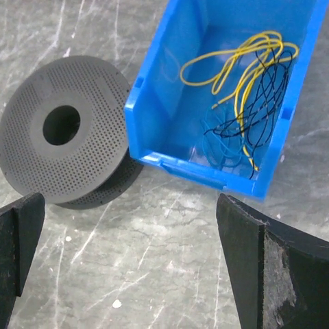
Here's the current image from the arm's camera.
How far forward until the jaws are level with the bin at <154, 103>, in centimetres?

18.3 cm or so.

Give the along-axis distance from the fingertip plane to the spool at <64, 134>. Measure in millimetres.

213 mm from the fingertips.

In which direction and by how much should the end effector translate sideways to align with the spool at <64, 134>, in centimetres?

10.1 cm left, roughly.

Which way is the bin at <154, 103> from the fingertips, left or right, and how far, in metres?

Roughly 0.019 m right.

